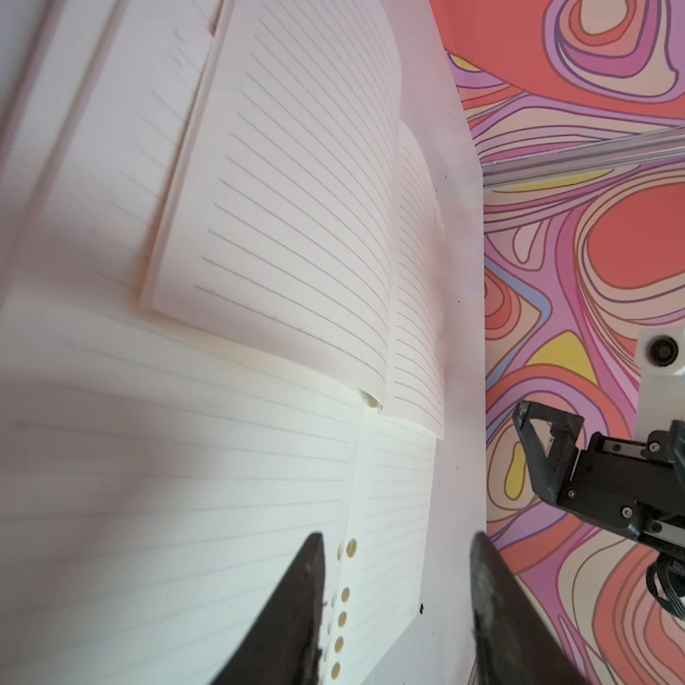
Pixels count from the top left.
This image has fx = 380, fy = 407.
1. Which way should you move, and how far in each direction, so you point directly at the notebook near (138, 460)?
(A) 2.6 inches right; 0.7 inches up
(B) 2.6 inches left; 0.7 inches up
B
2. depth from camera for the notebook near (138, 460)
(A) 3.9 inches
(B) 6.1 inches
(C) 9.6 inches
A
